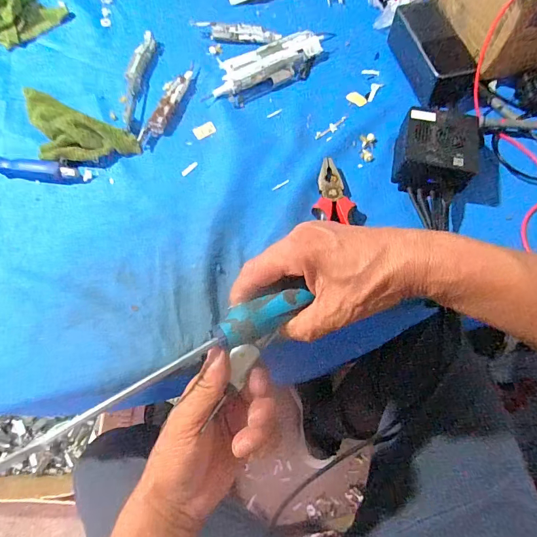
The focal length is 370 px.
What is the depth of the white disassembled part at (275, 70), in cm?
48.3
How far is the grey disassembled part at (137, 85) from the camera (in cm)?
47.8
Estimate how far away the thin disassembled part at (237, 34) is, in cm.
50.3
